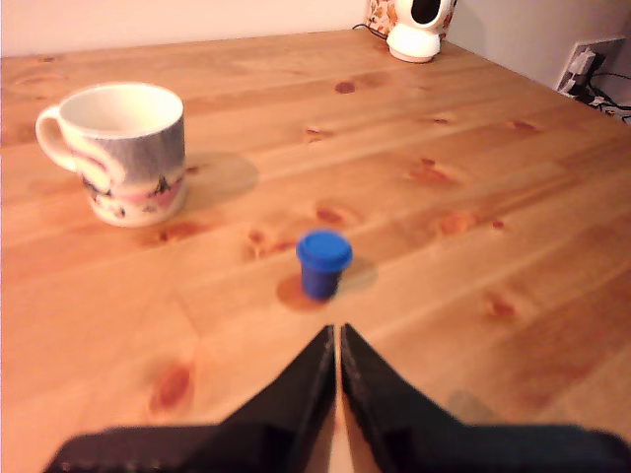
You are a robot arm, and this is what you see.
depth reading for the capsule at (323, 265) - 27.5 centimetres
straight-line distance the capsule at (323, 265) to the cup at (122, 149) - 15.2 centimetres
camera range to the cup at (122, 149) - 29.2 centimetres
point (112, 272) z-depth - 30.4 centimetres
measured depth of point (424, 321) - 30.1 centimetres
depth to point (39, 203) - 35.0 centimetres
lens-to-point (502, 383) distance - 27.0 centimetres
